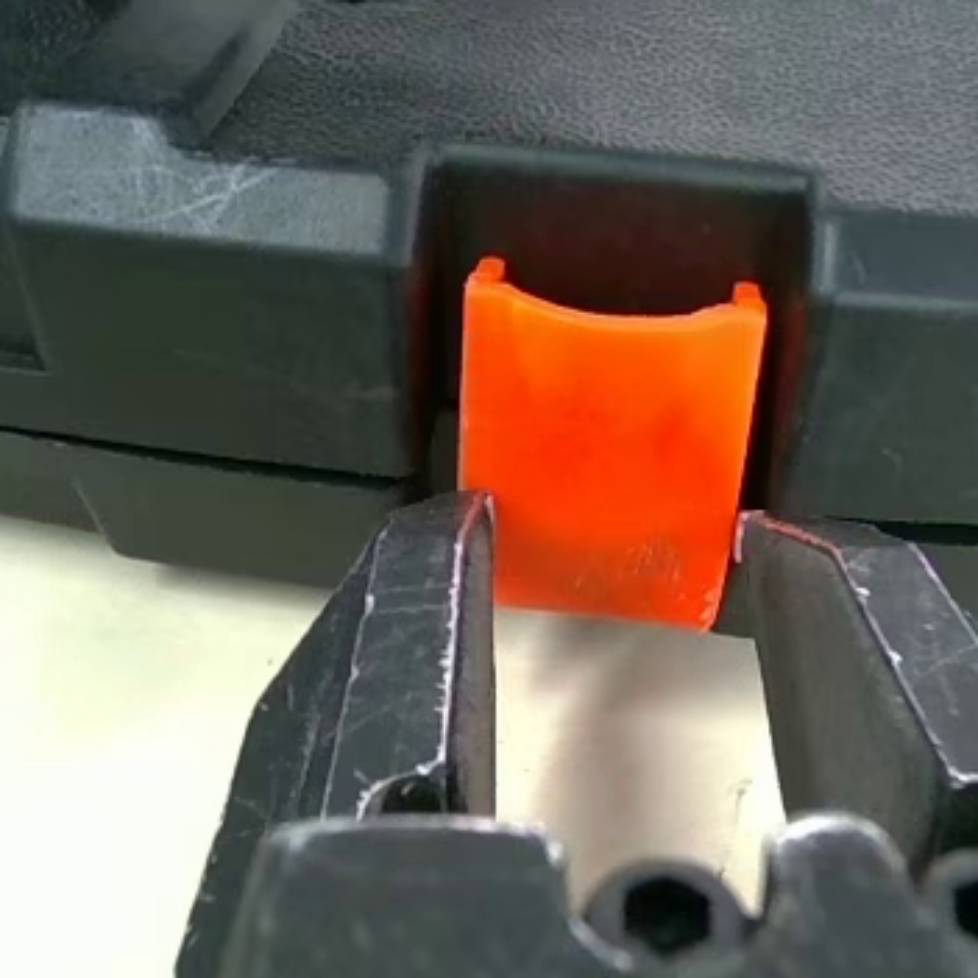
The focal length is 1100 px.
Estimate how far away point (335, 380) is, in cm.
10.0
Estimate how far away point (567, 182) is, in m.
0.10
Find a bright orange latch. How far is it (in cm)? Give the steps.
Position in the image: (603, 424)
Endpoints: (461, 430), (746, 459)
Span in the image = √((746 − 461)² + (459 − 430)²) = 286 px
Real span ≈ 2.7 cm
Depth = focal length × real span ÷ span in the image = 1100 × 2.7 ÷ 286 = 10.4 cm
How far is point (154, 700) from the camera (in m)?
0.13
